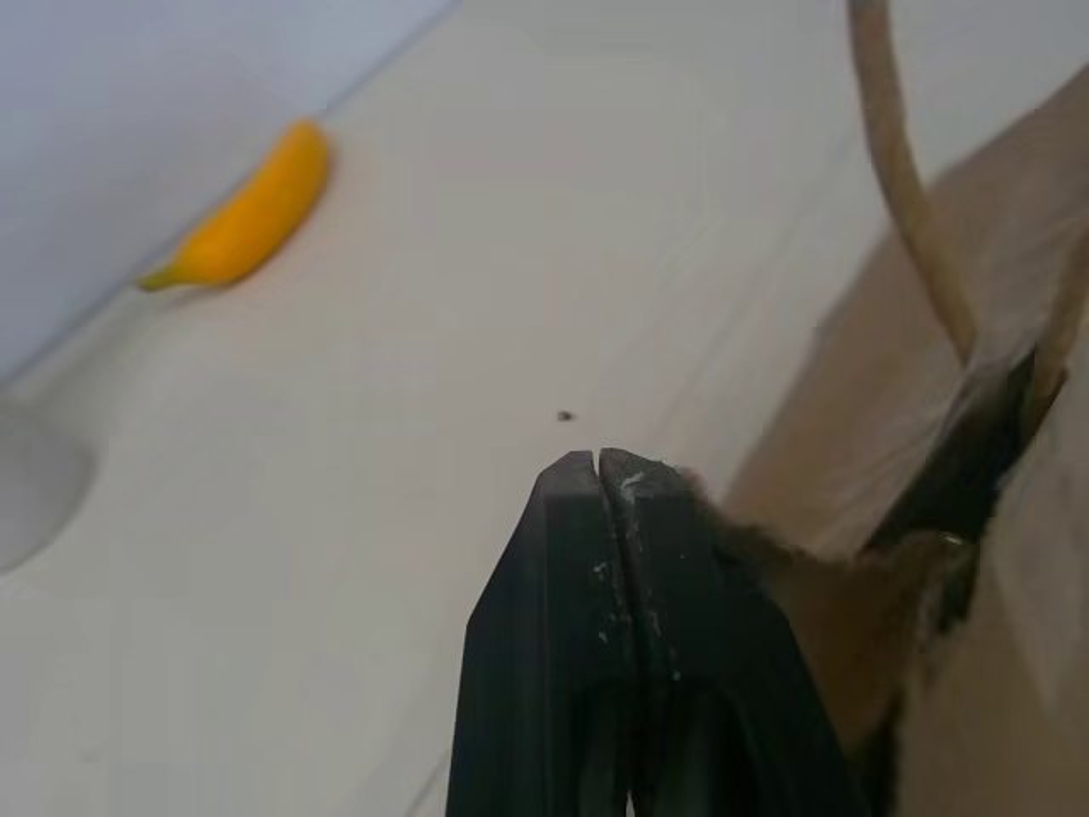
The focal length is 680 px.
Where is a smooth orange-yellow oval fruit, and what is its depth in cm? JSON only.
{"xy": [235, 239], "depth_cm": 40.4}
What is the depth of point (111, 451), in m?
0.359
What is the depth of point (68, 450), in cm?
33.2
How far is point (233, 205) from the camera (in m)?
0.410
